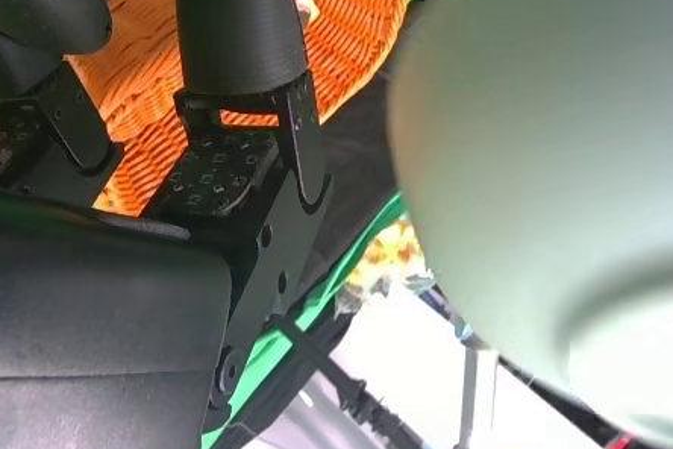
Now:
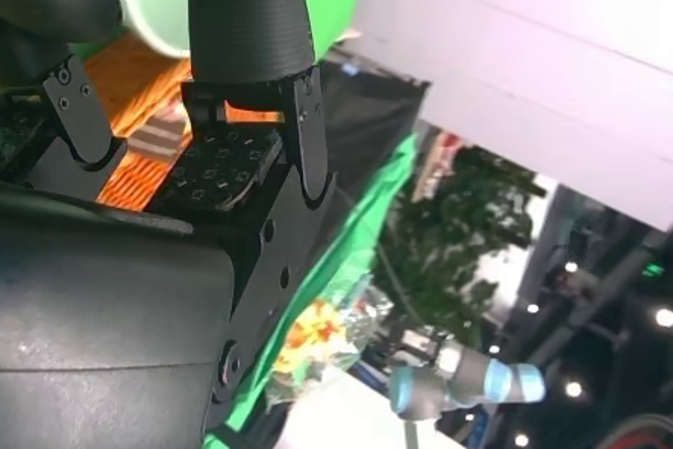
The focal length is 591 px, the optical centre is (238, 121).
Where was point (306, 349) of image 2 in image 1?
[384, 267]
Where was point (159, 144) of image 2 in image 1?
hidden
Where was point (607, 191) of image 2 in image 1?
out of view
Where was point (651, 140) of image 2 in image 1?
out of view
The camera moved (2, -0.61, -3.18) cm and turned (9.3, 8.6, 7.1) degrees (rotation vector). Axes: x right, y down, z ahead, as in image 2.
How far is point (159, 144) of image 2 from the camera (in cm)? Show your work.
In image 1: hidden, so can't triangulate
Estimated depth ~ 47.4 cm
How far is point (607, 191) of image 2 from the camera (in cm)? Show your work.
In image 1: out of view, so can't triangulate
Estimated depth ~ 276.3 cm
